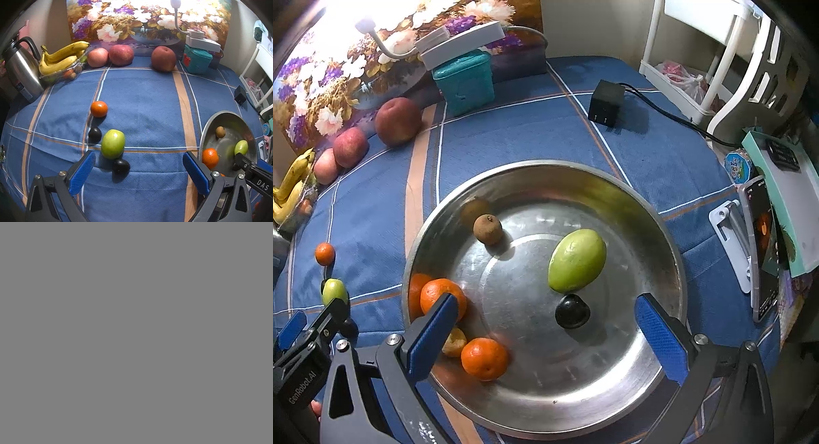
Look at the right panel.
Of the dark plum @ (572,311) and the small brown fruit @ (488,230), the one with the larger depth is the small brown fruit.
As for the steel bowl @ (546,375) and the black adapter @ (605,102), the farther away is the black adapter.
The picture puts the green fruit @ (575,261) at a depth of 146 millimetres.
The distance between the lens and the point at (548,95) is 269 millimetres.
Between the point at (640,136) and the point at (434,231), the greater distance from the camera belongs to the point at (640,136).
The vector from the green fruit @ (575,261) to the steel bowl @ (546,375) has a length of 102 millimetres.
